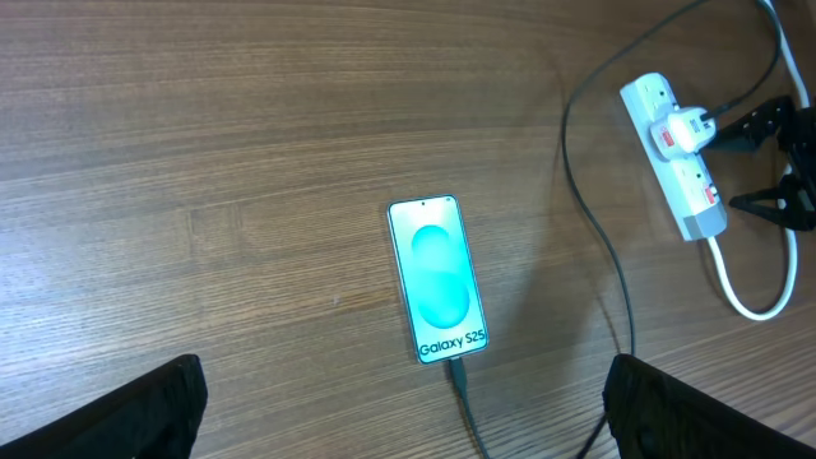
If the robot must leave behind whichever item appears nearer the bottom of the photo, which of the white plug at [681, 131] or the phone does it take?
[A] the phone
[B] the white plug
B
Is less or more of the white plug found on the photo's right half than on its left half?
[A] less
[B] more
B
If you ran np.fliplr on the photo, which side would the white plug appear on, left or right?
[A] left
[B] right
A
